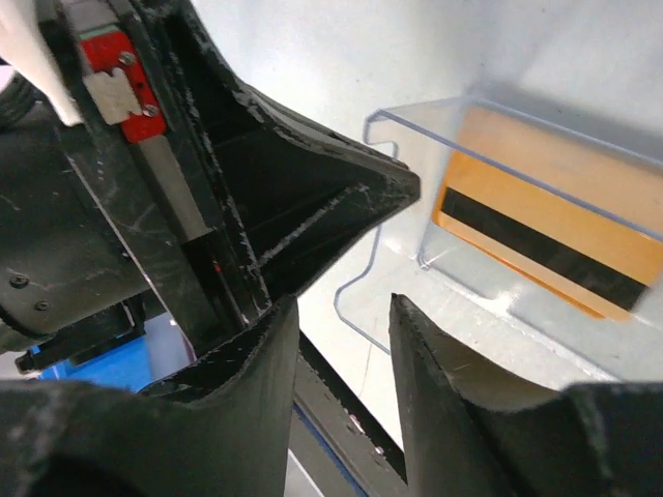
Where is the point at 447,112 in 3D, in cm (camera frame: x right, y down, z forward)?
(5.2, -6.1, 19.7)

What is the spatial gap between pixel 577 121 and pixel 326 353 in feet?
0.748

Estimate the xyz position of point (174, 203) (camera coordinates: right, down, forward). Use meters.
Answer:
(-0.036, -0.010, 0.105)

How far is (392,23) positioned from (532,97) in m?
0.074

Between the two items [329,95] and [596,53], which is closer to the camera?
[596,53]

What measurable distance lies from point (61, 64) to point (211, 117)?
0.036m

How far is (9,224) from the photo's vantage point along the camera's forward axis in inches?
4.05

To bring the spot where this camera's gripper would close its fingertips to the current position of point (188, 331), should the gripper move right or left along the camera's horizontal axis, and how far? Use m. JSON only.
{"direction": "left", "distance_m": 0.044}

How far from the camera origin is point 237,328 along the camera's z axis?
14.0 cm

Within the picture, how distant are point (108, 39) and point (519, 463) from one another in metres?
0.092

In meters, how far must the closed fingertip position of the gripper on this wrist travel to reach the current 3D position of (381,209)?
0.043

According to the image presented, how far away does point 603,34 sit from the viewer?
14.7cm

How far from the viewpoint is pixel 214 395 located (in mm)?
69

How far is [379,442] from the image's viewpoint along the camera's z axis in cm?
31.9

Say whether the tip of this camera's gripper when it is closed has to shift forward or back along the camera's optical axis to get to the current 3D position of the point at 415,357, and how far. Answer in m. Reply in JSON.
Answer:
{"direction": "back", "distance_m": 0.054}

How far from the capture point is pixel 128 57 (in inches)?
3.28

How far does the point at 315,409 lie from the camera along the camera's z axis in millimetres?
360

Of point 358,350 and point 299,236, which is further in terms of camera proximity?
point 358,350

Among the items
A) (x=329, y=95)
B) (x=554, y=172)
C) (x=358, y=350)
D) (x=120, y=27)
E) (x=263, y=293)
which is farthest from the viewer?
(x=358, y=350)

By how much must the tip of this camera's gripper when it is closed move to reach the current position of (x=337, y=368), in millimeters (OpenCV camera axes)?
(0, 70, 176)

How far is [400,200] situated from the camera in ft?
0.576

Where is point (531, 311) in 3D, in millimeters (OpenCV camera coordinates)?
(91, 29, 200)

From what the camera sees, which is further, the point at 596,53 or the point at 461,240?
the point at 461,240

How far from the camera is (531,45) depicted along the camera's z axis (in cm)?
16.3

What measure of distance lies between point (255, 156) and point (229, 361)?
63 millimetres

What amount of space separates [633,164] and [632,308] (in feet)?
0.184

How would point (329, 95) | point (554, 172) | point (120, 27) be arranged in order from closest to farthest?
point (120, 27) < point (554, 172) < point (329, 95)
